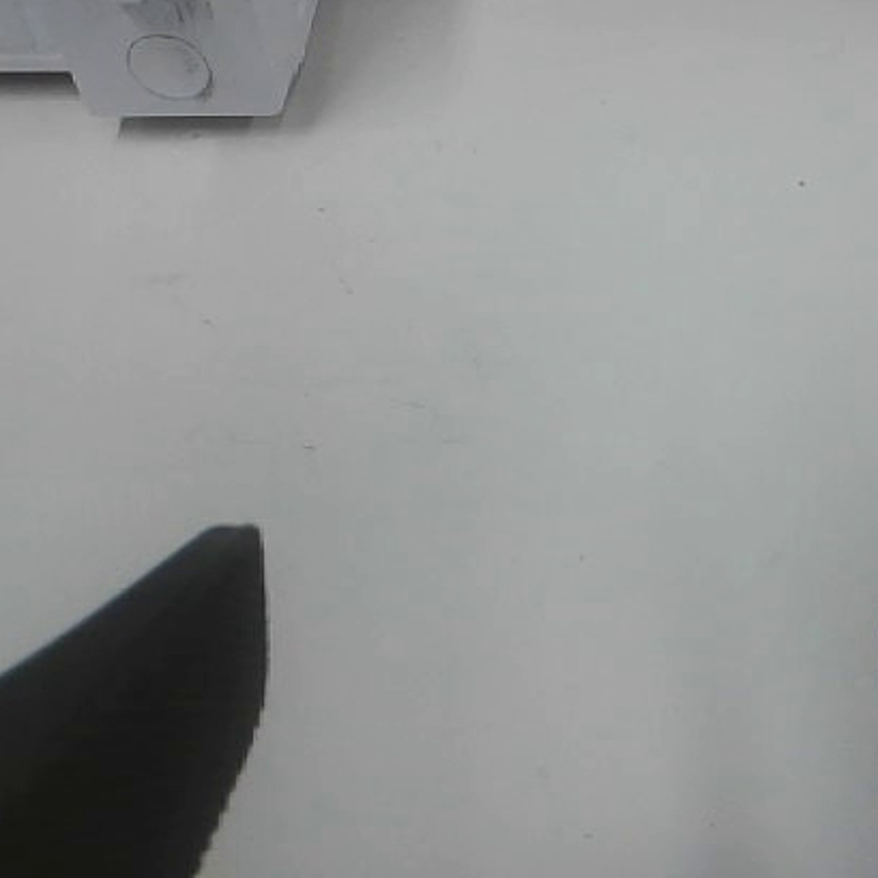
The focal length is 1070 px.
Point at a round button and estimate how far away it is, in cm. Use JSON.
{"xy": [166, 63], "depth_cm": 49.0}
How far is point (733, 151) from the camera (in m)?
0.522
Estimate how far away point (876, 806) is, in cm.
33.0
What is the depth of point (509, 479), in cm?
40.3
